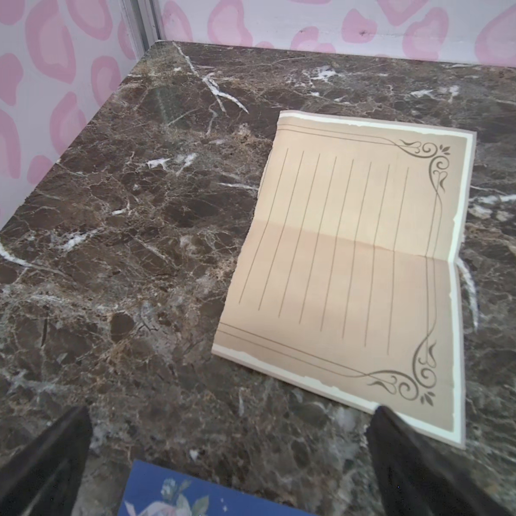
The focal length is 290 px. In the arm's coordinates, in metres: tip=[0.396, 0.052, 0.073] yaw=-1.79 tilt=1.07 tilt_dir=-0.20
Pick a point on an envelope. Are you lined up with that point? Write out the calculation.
Envelope: at (176, 491)
Going straight down, the gripper lands at: (231, 437)
Gap right in the image ≈ -0.026 m
Gap up in the image ≈ -0.020 m
Image right, in the arm's axes = (cos(yaw), sin(yaw)) = (cos(-1.79), sin(-1.79)) = (-0.217, -0.976)
Image up, in the arm's axes = (-sin(yaw), cos(yaw)) = (0.976, -0.217)
Move = gap right × image right + gap up × image up = -0.026 × (-0.217, -0.976) + (-0.020) × (0.976, -0.217) = (-0.014, 0.030) m
New position = tip + move = (0.396, 0.052) + (-0.014, 0.030) = (0.382, 0.082) m
Distance to move = √((-0.014)² + 0.030²) = 0.033 m
Lined up (within 0.02 m)? 0.033 ≥ 0.02, so no
